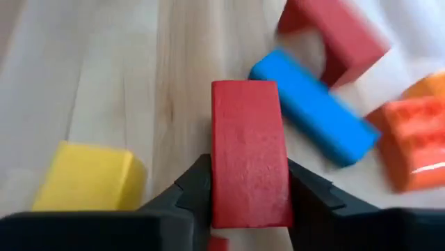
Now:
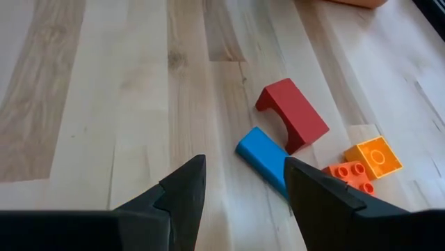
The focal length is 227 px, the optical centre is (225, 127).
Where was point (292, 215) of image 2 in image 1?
[327, 174]
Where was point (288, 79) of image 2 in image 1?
out of view
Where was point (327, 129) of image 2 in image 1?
[386, 48]
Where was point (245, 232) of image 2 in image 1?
hidden
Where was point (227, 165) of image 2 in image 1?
hidden
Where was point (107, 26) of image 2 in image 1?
out of view
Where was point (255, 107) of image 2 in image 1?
[276, 30]
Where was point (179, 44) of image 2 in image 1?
out of view
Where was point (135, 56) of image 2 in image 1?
out of view
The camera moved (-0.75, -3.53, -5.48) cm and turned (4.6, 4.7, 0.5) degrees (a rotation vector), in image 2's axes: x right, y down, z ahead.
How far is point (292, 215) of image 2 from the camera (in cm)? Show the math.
Same point in image 1: (327, 174)
Lens distortion: small
With the camera's turn undone = (327, 174) rotated by (-4.6, -4.7, -0.5) degrees = (308, 191)
Parallax in y = 191 - 215 = -24 px
Pixels from centre = 191 - 127 = 64 px
Depth = (focal length · move down - pixels from centre · move ahead) / parallax = (227 · (-3.53) - 64 · (-5.48)) / (-24) = (-801.31 - (-350.72)) / (-24) = -450.59 / (-24) = 18.8 cm
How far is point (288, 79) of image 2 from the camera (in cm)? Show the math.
Same point in image 1: out of view, so can't triangulate
Estimated depth ≈ 20.8 cm
